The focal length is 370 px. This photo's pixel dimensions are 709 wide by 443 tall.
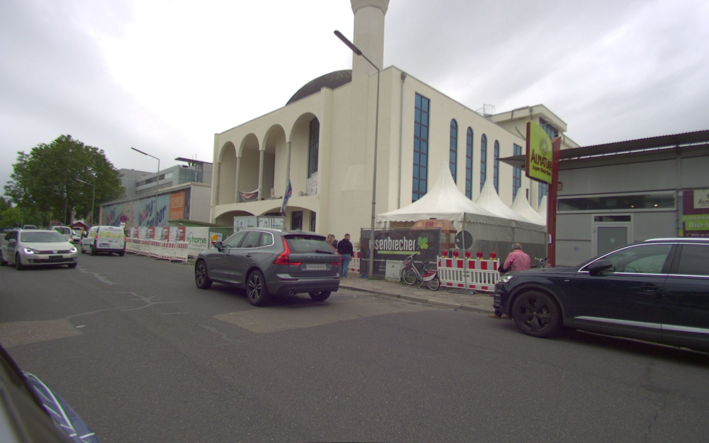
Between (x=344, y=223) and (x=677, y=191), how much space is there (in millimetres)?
15785

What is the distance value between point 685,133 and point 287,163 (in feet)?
76.3

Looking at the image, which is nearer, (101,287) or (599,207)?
(101,287)

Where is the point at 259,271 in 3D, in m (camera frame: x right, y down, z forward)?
(-1.86, 1.03, 7.61)

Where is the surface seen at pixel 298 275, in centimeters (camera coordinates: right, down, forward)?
(-95, 101, 690)

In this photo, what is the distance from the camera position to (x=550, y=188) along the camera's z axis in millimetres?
14883

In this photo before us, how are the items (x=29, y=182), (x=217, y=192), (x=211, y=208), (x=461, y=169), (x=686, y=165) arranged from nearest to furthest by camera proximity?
(x=686, y=165)
(x=461, y=169)
(x=217, y=192)
(x=211, y=208)
(x=29, y=182)

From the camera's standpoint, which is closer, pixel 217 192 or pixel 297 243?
pixel 297 243

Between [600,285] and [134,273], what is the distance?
13557 millimetres

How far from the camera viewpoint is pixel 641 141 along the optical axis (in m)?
12.5

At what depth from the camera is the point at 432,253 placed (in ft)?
42.1

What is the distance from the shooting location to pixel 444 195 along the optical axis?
1829 cm

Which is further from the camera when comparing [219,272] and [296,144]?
[296,144]

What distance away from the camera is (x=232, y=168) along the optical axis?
3925cm

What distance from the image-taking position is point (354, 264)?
7856 millimetres

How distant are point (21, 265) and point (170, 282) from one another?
268 inches

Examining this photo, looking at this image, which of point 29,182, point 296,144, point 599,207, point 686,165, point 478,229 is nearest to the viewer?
point 686,165

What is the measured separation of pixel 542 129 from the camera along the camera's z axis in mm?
11772

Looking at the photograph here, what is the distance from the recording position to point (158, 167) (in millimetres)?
34723

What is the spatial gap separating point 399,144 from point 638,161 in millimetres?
12222

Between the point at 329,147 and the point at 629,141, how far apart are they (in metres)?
17.4

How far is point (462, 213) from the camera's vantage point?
1587 cm

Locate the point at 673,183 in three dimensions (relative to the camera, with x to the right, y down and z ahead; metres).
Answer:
(10.70, -1.17, 12.15)
